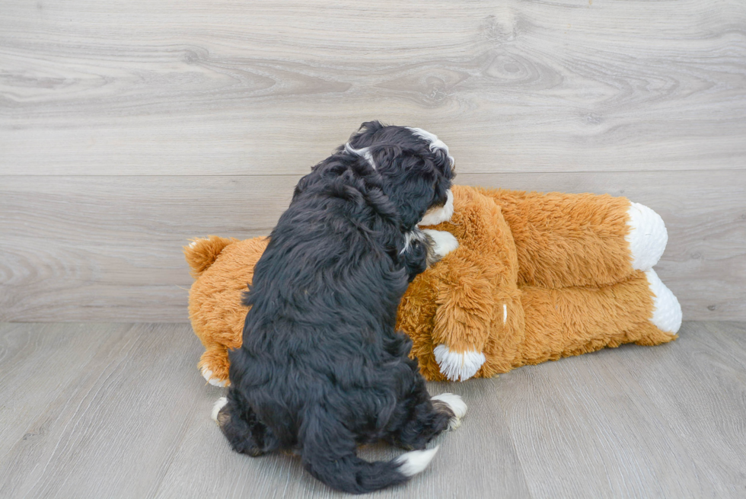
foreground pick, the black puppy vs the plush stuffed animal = black puppy
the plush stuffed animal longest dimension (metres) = 0.52
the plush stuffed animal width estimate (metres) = 0.20
